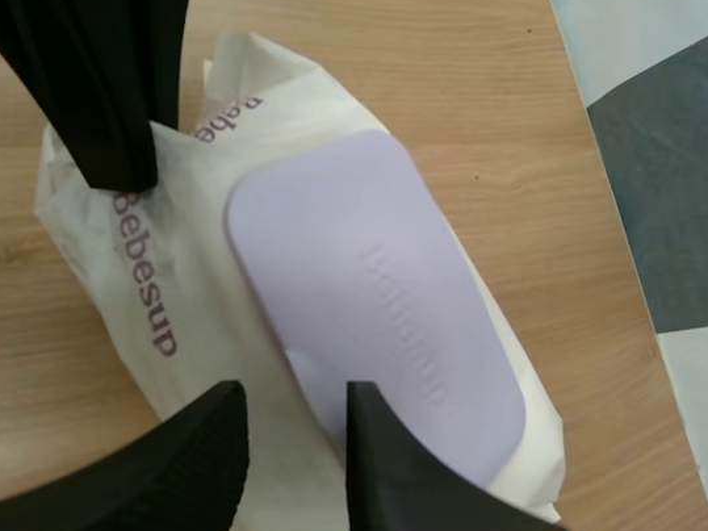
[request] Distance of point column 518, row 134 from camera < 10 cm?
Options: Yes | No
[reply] No
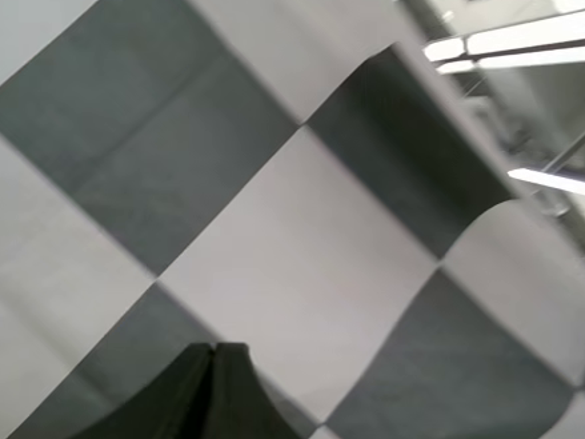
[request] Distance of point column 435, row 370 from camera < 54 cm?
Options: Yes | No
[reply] Yes
